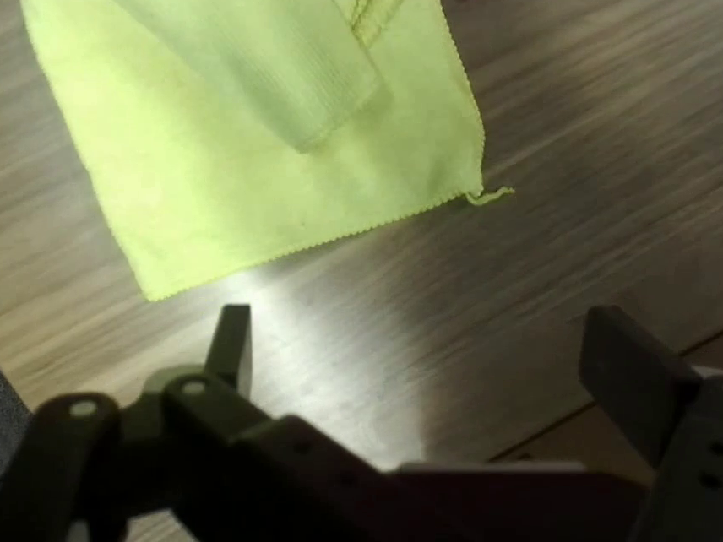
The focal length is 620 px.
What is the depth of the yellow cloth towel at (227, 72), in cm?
24.9
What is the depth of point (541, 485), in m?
0.092
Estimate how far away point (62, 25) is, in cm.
24.3
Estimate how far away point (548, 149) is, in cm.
26.6
